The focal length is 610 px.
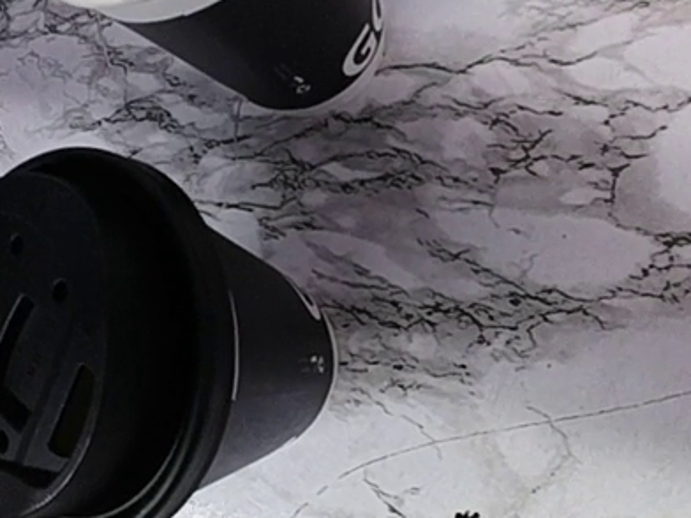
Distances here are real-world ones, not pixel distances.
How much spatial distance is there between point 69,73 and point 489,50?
0.683 ft

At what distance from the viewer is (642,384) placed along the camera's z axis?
0.579ft

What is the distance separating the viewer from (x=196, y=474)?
0.348 ft

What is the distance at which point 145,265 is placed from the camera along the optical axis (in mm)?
106

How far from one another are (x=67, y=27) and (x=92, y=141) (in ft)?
0.263

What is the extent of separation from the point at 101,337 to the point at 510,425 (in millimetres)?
138

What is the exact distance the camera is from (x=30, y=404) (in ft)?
0.335

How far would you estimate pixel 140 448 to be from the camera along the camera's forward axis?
0.337 feet

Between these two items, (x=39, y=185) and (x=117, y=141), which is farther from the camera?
(x=117, y=141)

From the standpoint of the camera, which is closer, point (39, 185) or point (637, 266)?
point (39, 185)

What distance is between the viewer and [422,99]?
21.7 centimetres

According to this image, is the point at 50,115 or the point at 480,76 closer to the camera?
the point at 480,76

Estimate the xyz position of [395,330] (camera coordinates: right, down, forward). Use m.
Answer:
(0.017, 0.024, 0.206)

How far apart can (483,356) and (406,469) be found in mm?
46

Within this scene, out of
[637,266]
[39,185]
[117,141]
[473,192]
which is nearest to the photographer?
[39,185]

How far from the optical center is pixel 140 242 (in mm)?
107

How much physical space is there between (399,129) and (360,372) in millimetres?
88

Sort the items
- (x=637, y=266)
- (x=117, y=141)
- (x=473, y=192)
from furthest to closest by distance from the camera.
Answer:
(x=117, y=141), (x=473, y=192), (x=637, y=266)

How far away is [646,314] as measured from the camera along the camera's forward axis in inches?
7.08

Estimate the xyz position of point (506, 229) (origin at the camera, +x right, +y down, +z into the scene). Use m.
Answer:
(0.054, -0.010, 0.199)

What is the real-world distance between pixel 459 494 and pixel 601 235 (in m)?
0.097

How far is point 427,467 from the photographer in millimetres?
194

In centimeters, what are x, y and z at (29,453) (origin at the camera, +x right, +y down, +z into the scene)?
(-5.9, 3.7, 10.0)
